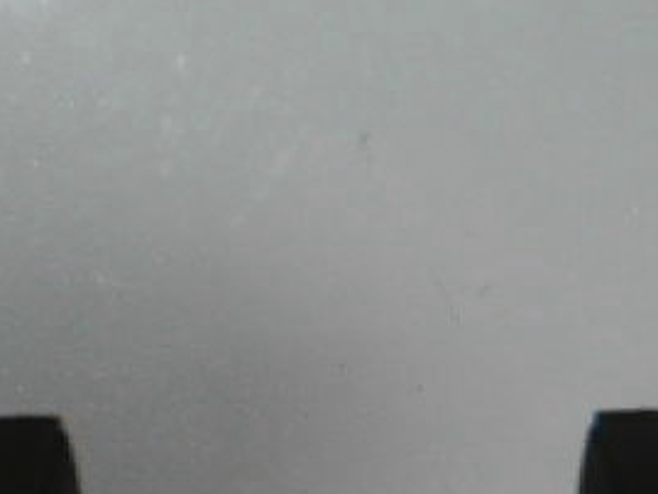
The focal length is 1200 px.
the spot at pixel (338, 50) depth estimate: 40.4 centimetres.
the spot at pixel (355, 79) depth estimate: 40.0 centimetres.
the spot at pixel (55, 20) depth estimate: 40.2 centimetres.
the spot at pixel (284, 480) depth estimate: 35.9 centimetres.
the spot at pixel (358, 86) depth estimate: 40.0 centimetres.
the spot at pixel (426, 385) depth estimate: 37.0 centimetres.
